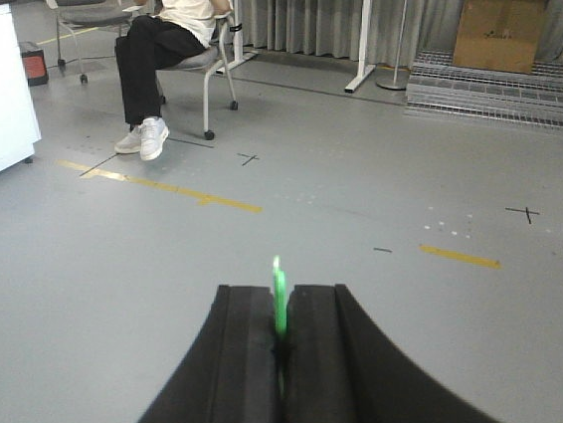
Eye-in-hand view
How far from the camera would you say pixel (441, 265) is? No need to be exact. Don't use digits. One hundred seventy-seven centimetres.
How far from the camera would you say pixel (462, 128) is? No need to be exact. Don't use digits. Two hundred eighty-six centimetres.
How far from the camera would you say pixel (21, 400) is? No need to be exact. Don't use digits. One hundred twenty-eight centimetres.
